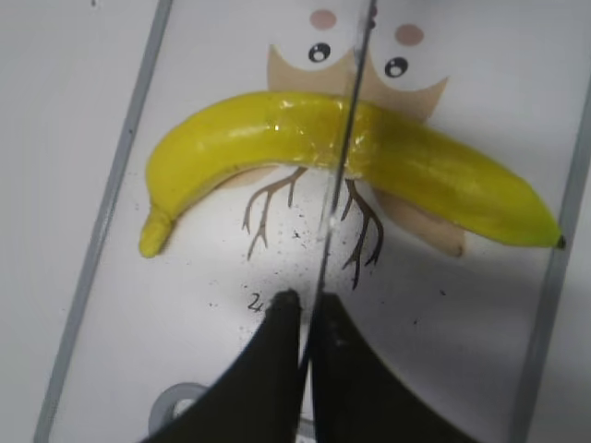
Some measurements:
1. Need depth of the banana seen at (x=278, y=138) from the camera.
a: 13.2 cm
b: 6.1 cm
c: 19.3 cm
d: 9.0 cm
c
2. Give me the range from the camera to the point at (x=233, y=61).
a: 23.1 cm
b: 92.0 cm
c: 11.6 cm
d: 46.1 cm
a
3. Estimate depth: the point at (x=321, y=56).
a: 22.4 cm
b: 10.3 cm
a
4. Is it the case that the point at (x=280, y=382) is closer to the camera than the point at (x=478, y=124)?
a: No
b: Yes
b
